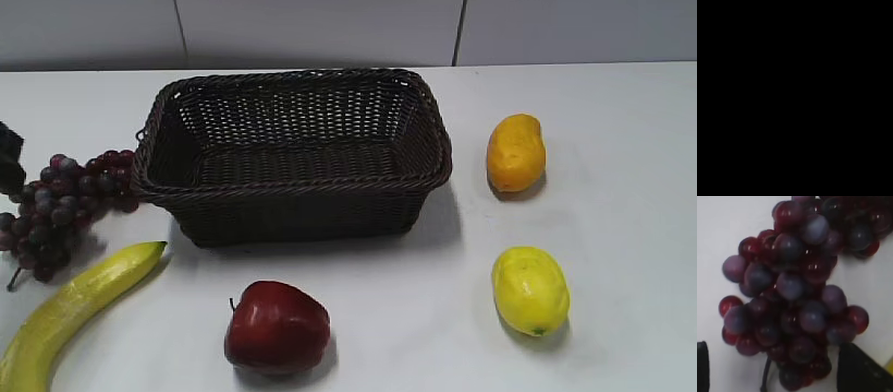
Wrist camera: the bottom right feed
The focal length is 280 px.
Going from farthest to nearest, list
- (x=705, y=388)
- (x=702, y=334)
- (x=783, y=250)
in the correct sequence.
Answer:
(x=702, y=334)
(x=783, y=250)
(x=705, y=388)

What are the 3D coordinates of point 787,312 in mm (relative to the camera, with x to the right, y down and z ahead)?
(-5, 12, 179)

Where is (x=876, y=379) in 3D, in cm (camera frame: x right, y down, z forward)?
(2.5, 2.6, 9.1)

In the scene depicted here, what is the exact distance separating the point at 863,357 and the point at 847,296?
0.128 m

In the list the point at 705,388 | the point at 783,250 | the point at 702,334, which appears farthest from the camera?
the point at 702,334

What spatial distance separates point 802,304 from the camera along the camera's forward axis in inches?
6.96

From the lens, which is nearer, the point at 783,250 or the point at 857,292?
the point at 783,250

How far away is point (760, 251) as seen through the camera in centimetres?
17.8

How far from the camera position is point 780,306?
7.27 inches

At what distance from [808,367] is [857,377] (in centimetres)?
9.7

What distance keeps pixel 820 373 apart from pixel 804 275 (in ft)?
0.227

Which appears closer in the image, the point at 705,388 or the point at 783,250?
the point at 705,388

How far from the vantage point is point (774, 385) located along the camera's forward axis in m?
0.224

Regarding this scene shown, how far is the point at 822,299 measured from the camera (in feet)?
0.587

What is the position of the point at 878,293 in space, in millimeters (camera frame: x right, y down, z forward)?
(65, -1, 232)

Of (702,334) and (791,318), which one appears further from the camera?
(702,334)

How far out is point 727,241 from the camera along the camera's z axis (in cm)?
23.2

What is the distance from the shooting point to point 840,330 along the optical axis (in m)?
0.170

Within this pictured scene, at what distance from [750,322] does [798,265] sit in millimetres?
49

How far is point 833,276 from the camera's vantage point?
0.763ft

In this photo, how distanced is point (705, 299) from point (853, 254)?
0.411ft

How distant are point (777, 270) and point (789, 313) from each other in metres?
0.028

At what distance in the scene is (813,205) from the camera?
18.7cm
